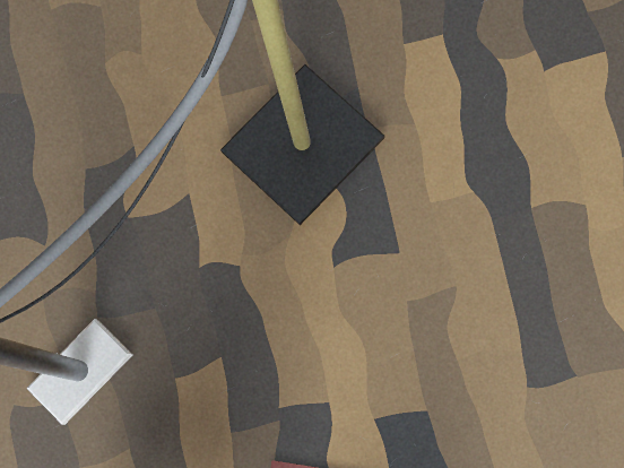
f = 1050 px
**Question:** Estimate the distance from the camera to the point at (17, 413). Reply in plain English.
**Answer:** The point at (17, 413) has a depth from the camera of 103.7 centimeters.

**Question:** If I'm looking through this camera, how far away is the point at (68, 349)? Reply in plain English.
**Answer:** The range from the camera to the point at (68, 349) is 103.1 centimeters.

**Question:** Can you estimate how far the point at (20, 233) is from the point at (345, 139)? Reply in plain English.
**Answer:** The 3D distance between the point at (345, 139) and the point at (20, 233) comes to 34.4 centimeters.

